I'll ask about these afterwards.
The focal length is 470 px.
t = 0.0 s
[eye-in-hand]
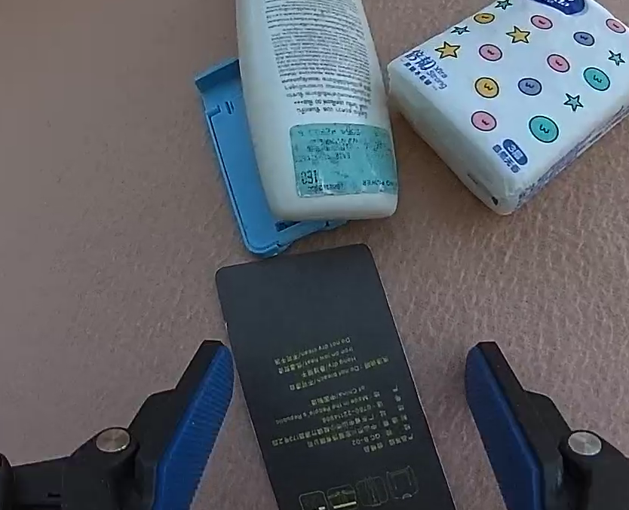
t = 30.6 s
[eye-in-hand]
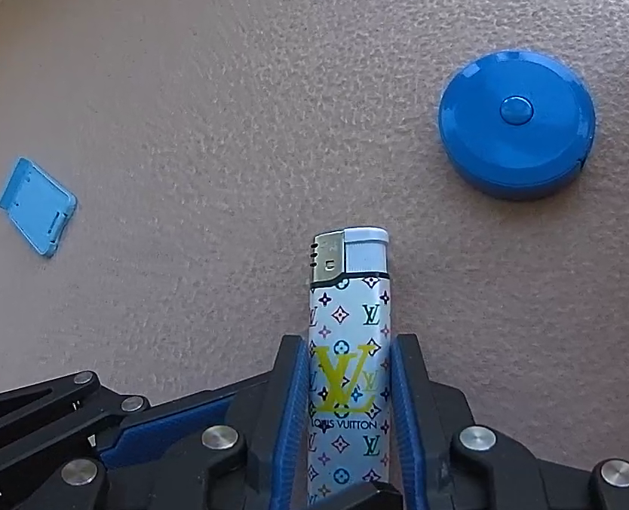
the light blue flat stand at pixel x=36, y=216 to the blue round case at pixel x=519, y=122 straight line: 24.4 cm.
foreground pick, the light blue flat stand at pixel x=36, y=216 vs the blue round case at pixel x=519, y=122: The blue round case.
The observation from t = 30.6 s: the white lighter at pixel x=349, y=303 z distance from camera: 12.4 cm.
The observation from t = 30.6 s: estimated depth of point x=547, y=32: 14.0 cm.
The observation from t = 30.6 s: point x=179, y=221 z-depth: 18.6 cm.
